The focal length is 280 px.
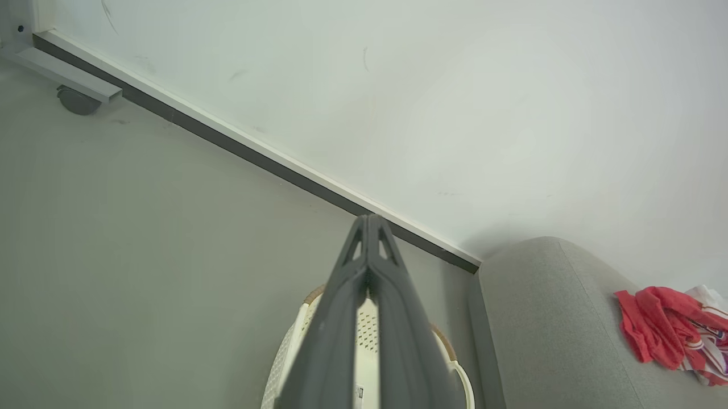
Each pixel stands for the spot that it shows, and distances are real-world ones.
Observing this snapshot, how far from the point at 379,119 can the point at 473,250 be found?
0.529 meters

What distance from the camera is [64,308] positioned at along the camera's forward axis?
0.351 m

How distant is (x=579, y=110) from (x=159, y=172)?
88.5cm

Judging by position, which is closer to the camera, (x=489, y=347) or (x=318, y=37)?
(x=318, y=37)

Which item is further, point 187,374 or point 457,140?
point 457,140

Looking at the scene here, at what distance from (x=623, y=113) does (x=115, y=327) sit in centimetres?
100.5

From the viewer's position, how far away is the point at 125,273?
1.367 feet

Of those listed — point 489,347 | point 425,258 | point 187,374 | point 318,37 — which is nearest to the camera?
point 187,374

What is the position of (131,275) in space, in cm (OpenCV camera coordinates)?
(-36.4, 9.2, 41.9)

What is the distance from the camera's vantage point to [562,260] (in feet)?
2.041

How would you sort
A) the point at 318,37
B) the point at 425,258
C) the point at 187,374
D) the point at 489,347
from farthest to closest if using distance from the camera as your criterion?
the point at 425,258 > the point at 489,347 > the point at 318,37 > the point at 187,374

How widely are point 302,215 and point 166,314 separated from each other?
1.165 ft

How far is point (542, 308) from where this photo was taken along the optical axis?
1.918 ft

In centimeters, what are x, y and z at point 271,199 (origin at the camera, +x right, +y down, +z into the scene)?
(-22.8, -4.4, 67.3)

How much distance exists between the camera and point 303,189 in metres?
0.754

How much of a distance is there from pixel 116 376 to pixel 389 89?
0.646m

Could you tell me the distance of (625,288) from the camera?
596mm

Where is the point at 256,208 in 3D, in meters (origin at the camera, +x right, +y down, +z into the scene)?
(-0.247, -0.021, 0.631)

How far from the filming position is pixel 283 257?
1.957ft

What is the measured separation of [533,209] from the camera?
763mm

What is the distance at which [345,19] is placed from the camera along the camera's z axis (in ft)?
1.608

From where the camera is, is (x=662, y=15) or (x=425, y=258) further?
(x=425, y=258)

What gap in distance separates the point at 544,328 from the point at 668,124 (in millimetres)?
534
